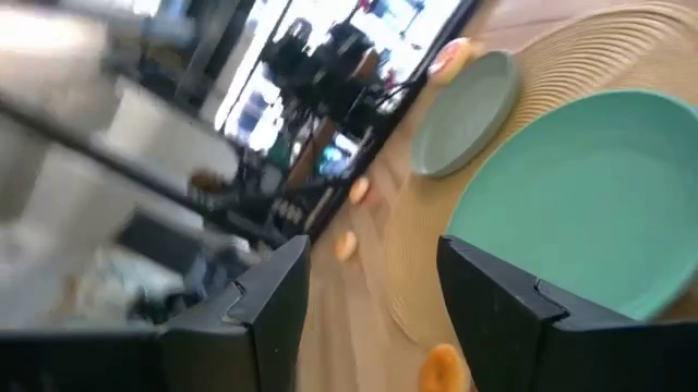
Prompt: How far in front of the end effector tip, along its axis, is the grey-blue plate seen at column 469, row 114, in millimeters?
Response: Roughly 372mm.

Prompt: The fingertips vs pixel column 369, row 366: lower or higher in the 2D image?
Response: Higher.

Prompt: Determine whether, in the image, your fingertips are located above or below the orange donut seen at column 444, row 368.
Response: Above.

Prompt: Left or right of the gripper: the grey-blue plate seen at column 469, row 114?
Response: Right.

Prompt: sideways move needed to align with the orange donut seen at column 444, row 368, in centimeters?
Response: Right: 6.2cm.

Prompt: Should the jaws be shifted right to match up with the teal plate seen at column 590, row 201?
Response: Yes.

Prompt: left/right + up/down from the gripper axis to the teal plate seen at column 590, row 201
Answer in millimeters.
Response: Right: 157mm and down: 34mm.

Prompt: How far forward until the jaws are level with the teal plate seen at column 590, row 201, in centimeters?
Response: Roughly 12.9cm.

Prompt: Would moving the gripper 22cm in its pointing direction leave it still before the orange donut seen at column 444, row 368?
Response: No.

